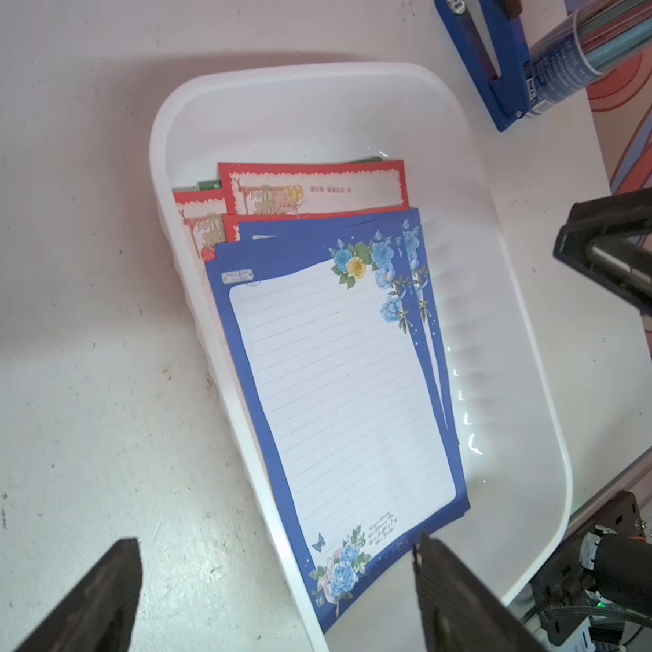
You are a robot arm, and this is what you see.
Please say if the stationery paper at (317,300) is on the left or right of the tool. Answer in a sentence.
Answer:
From the hand's current position, the stationery paper at (317,300) is to the right.
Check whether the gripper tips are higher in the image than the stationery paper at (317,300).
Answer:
No.
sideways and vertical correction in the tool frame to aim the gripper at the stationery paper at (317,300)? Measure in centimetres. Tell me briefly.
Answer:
It's 3.3 centimetres to the right and 2.1 centimetres down.
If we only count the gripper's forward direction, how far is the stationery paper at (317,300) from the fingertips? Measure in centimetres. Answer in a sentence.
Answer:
Along where the gripper points, the separation between its tips and the stationery paper at (317,300) is 22.0 centimetres.
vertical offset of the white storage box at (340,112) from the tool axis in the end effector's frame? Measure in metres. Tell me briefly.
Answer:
Move the gripper 0.100 metres up.
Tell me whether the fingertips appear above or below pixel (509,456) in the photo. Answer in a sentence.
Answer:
The fingertips appear below pixel (509,456) in the photo.
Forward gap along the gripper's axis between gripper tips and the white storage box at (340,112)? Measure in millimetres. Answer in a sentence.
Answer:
The white storage box at (340,112) lies ahead of the gripper tips, along the gripper axis, by 259 millimetres.
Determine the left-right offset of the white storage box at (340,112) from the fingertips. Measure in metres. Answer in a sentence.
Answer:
The off-center distance of the white storage box at (340,112) from the gripper centerline is 0.047 metres to the right.
